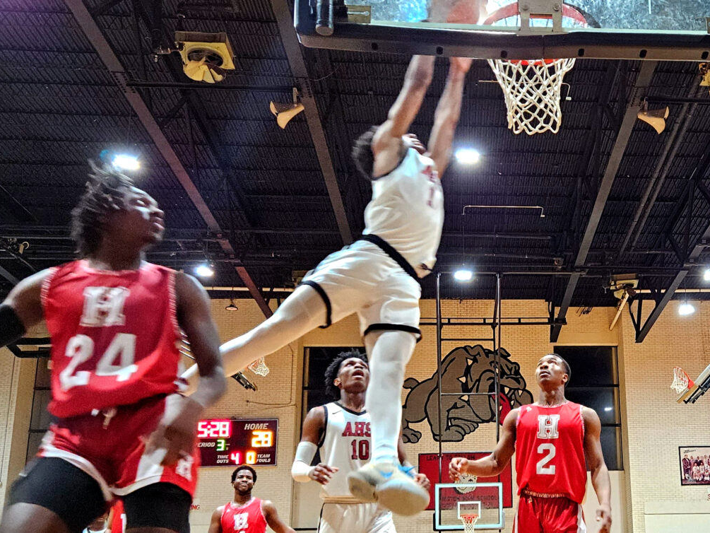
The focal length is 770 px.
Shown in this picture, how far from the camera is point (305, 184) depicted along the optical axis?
13.7m

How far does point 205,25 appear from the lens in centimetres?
947

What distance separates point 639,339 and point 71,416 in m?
16.1

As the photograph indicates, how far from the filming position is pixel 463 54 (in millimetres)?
3819

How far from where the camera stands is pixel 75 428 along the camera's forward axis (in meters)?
2.27

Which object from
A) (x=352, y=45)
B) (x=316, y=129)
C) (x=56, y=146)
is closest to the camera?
(x=352, y=45)

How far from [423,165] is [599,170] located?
367 inches

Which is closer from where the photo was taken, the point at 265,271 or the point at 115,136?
the point at 115,136

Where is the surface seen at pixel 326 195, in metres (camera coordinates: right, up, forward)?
(-0.52, 1.27, 13.83)

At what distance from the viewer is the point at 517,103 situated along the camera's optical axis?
5771mm

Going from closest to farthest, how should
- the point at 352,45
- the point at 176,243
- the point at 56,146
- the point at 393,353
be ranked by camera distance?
the point at 393,353
the point at 352,45
the point at 56,146
the point at 176,243

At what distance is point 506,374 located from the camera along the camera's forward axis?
1705 cm

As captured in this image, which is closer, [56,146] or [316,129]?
[316,129]

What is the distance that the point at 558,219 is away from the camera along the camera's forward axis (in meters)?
14.7

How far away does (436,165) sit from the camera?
371 centimetres

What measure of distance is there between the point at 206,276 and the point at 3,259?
12.4 ft

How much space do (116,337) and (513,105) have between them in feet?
13.8

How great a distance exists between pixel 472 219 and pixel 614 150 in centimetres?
441

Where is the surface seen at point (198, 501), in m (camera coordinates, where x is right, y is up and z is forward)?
(-3.32, -4.98, 16.35)

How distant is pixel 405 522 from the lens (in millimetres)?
15884

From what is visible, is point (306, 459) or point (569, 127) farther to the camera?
point (569, 127)

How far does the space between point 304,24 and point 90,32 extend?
550 cm

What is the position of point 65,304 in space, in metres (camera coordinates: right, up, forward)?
(-0.91, -0.12, 2.43)
